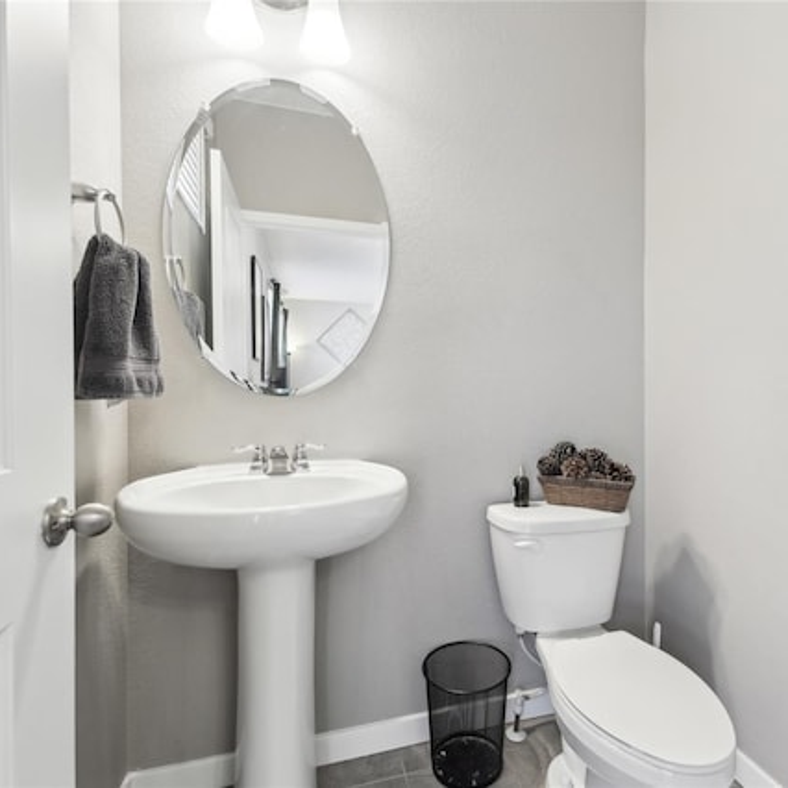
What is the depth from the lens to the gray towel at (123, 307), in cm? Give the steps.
Edge pixels: (106, 233), (109, 400)
Real size parallel to the image plane: about 29.2 cm
Size in pixels = sqrt((109 - 106)^2 + (400 - 233)^2) = 167 px
Focal length: about 580 px
Depth = focal length * real size / size in pixels = 580 * 29.2 / 167 = 101.4 cm
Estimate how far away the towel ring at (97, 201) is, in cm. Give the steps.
Edge pixels: (78, 182), (123, 244)
Real size parallel to the image plane: about 13.2 cm
Size in pixels = sqrt((123 - 78)^2 + (244 - 182)^2) = 77 px
Depth = focal length * real size / size in pixels = 580 * 13.2 / 77 = 99.4 cm
